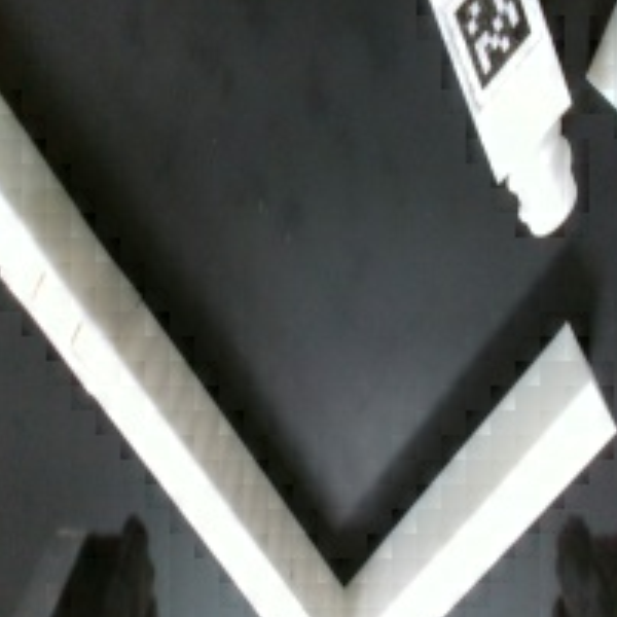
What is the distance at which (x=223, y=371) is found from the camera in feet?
0.851

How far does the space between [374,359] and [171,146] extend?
0.377ft

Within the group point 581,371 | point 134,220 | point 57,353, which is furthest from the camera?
point 57,353

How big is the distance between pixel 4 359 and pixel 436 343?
9.16 inches

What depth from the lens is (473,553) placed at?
23.7 cm

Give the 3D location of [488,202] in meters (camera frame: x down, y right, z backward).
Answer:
(-0.027, 0.083, -0.222)

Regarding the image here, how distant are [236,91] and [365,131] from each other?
59 mm

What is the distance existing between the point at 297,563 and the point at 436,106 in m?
0.152

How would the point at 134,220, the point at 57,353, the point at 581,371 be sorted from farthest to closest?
the point at 57,353, the point at 134,220, the point at 581,371

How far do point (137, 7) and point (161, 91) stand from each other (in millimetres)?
22

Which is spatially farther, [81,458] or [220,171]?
[81,458]

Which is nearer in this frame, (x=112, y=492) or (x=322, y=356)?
(x=322, y=356)

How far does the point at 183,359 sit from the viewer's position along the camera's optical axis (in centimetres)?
25.8

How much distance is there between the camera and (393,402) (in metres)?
0.253

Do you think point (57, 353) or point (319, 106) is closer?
point (319, 106)

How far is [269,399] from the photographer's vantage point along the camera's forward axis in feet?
0.855

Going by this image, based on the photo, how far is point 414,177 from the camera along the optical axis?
22.2 cm

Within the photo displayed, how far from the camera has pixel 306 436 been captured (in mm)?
264

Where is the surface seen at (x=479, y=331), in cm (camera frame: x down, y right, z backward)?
(0.6, 8.4, -23.8)

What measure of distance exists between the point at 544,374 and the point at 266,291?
5.37 inches

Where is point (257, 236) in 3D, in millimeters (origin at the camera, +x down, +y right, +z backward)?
(-20, -25, -238)

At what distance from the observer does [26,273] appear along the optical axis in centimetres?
22.1

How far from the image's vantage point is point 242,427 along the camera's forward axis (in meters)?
0.267
